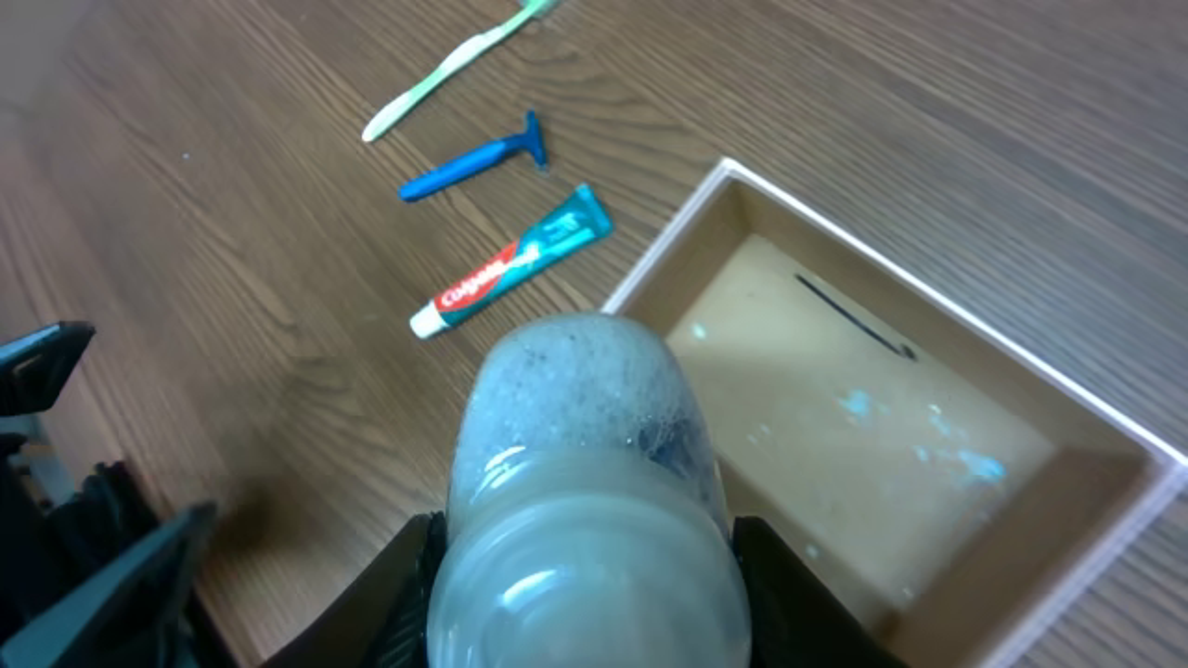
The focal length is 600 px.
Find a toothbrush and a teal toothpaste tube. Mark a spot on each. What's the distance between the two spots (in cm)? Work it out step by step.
Toothbrush: at (485, 39), depth ≈ 42.6 cm
Teal toothpaste tube: at (576, 225), depth ≈ 37.9 cm
Offset in the image plane ≈ 15.6 cm
Depth offset = 42.6 − 37.9 = 4.7 cm
Straight-line distance = √(offset in the image plane² + depth offset²) = √(15.6² + 4.7²) = 16.3 cm
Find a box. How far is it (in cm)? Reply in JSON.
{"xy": [951, 479], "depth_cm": 29.3}
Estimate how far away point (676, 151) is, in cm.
37.0
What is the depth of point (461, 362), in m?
0.405
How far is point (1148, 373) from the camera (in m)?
0.271
